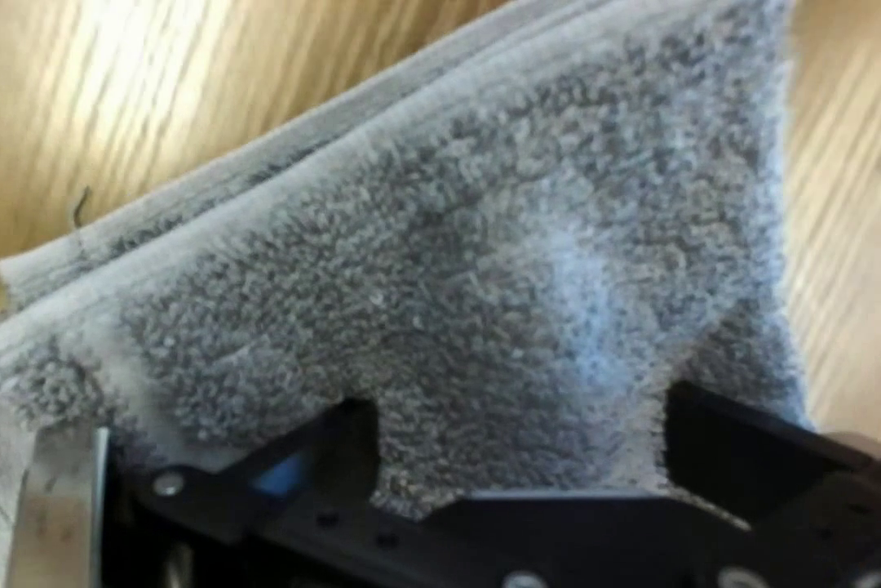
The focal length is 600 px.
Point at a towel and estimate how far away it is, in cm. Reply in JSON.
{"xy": [399, 270], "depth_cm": 12.8}
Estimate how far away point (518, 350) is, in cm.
13.2
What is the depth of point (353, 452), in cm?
12.5
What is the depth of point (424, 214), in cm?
12.3
